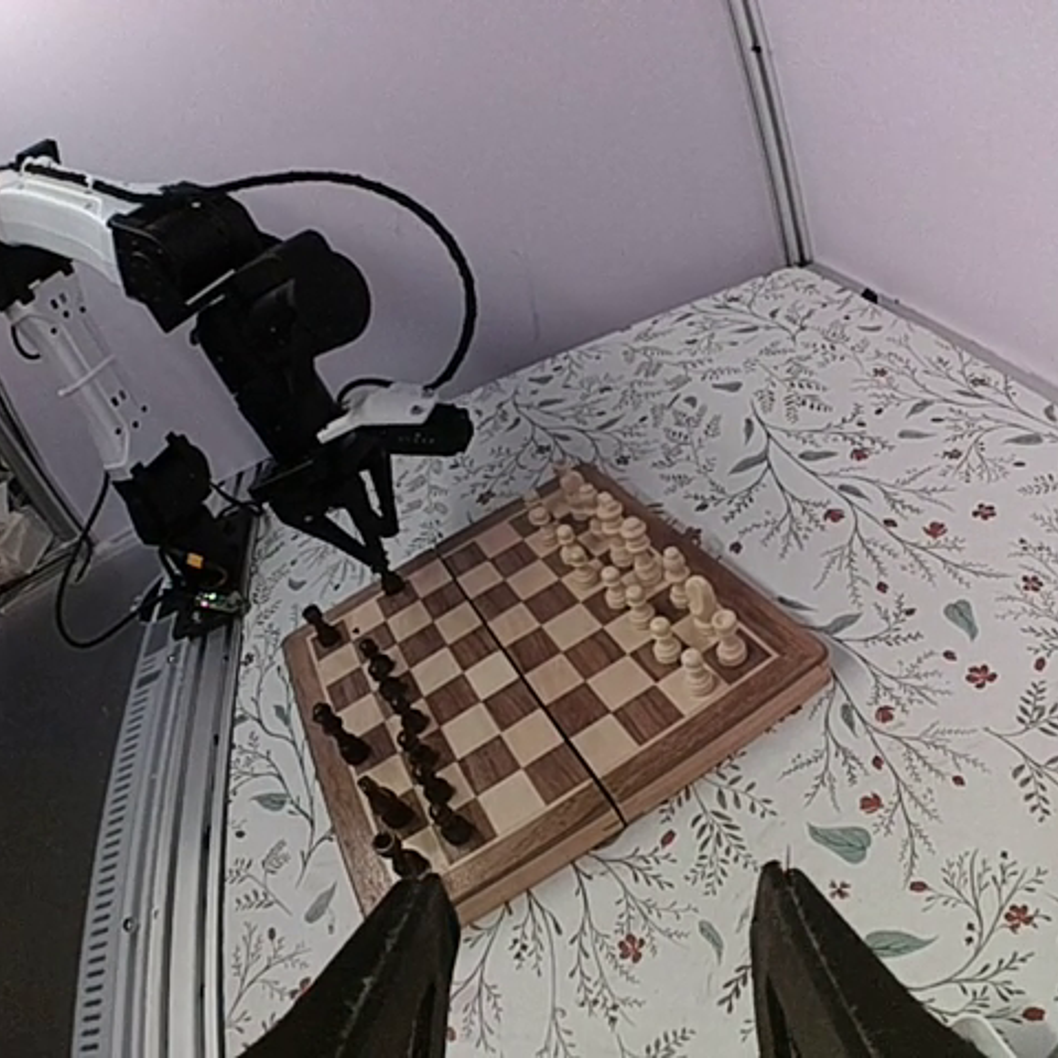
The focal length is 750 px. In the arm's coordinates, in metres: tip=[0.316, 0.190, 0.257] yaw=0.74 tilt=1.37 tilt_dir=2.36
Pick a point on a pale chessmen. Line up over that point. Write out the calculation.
Pale chessmen: pixel (724, 622)
Going straight down, the gripper lands: below the picture
Offset right in the picture ≈ 0.021 m
Offset up in the picture ≈ 0.238 m
Picture right, in the arm's axes = (cos(yaw), sin(yaw)) = (cos(0.74), sin(0.74)) = (0.738, 0.674)
Picture up, in the arm's axes = (-sin(yaw), cos(yaw)) = (-0.674, 0.738)
Move = offset right · picture right + offset up · picture up = 0.021 · (0.738, 0.674) + 0.238 · (-0.674, 0.738) = (-0.145, 0.190) m
New position = tip + move = (0.316, 0.190) + (-0.145, 0.190) = (0.171, 0.380) m
Length of the move = √((-0.145)² + 0.190²) = 0.239 m
Lined up before the move (within 0.02 m)? 0.239 ≥ 0.02, so no
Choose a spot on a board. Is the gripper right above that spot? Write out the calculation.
Board: pixel (563, 732)
Going straight down, the gripper lands: below the picture
Offset right in the picture ≈ -0.078 m
Offset up in the picture ≈ 0.210 m
Picture right, in the arm's axes = (cos(yaw), sin(yaw)) = (cos(0.74), sin(0.74)) = (0.738, 0.674)
Picture up, in the arm's axes = (-sin(yaw), cos(yaw)) = (-0.674, 0.738)
Move = offset right · picture right + offset up · picture up = -0.078 · (0.738, 0.674) + 0.210 · (-0.674, 0.738) = (-0.199, 0.102) m
New position = tip + move = (0.316, 0.190) + (-0.199, 0.102) = (0.117, 0.292) m
Length of the move = √((-0.199)² + 0.102²) = 0.224 m
Lined up (within 0.02 m)? 0.224 ≥ 0.02, so no
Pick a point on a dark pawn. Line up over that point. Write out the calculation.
Dark pawn: pixel (395, 814)
Going straight down, the gripper lands: below the picture
Offset right in the picture ≈ -0.171 m
Offset up in the picture ≈ 0.166 m
Picture right, in the arm's axes = (cos(yaw), sin(yaw)) = (cos(0.74), sin(0.74)) = (0.738, 0.674)
Picture up, in the arm's axes = (-sin(yaw), cos(yaw)) = (-0.674, 0.738)
Move = offset right · picture right + offset up · picture up = -0.171 · (0.738, 0.674) + 0.166 · (-0.674, 0.738) = (-0.238, 0.007) m
New position = tip + move = (0.316, 0.190) + (-0.238, 0.007) = (0.078, 0.197) m
Length of the move = √((-0.238)² + 0.007²) = 0.238 m
Lined up before the move (within 0.02 m)? 0.238 ≥ 0.02, so no
